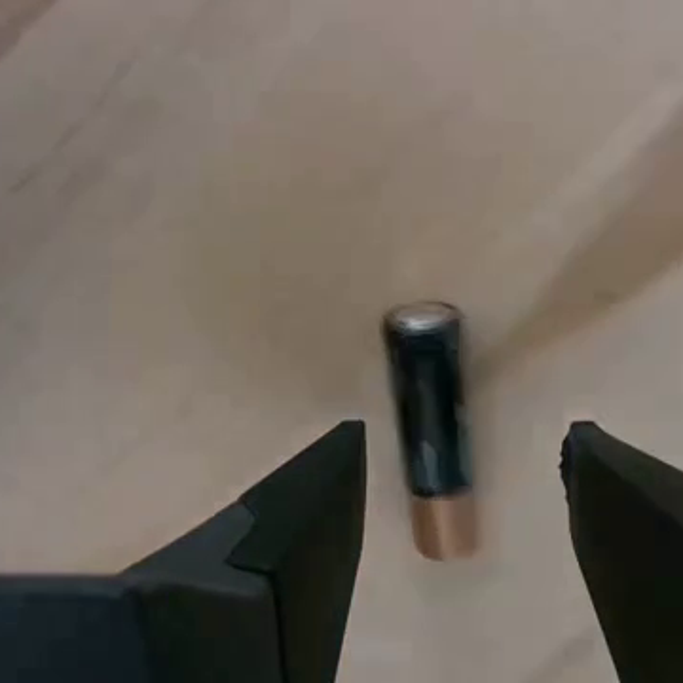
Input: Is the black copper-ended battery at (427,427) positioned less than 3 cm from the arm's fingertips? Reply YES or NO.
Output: YES.
